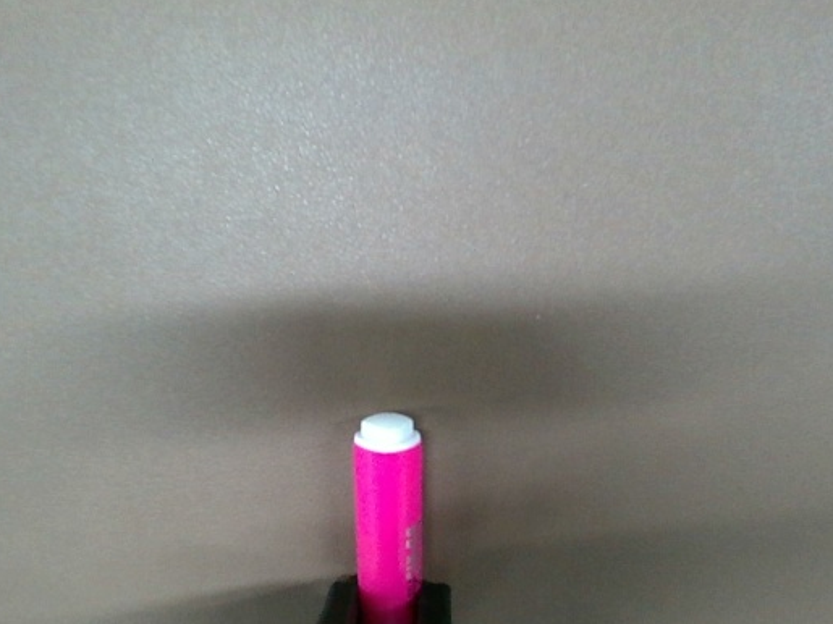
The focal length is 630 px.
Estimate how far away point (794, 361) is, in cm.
15.0
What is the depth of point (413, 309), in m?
0.141
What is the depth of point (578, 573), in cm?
15.8
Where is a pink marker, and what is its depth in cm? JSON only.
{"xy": [387, 443], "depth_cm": 13.4}
